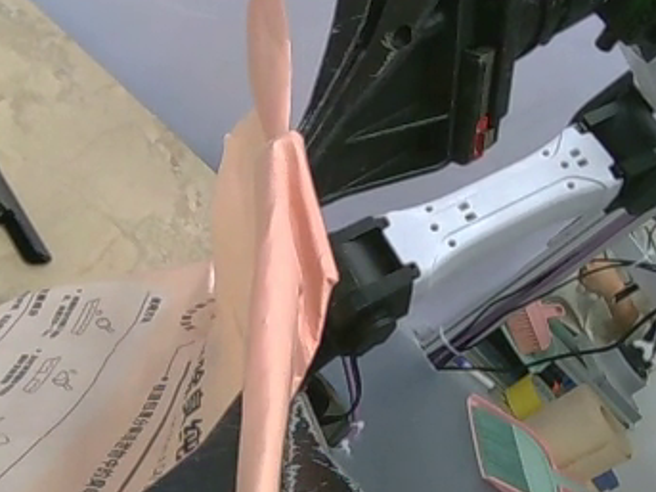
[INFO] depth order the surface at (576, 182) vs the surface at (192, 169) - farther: The surface at (192, 169).
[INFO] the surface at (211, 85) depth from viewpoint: 32 inches.
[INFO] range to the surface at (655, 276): 35 inches.
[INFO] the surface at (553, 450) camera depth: 37 inches.
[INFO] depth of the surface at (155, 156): 29 inches.
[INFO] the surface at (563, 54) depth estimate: 31 inches.
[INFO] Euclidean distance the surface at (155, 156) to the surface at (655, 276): 23 inches.
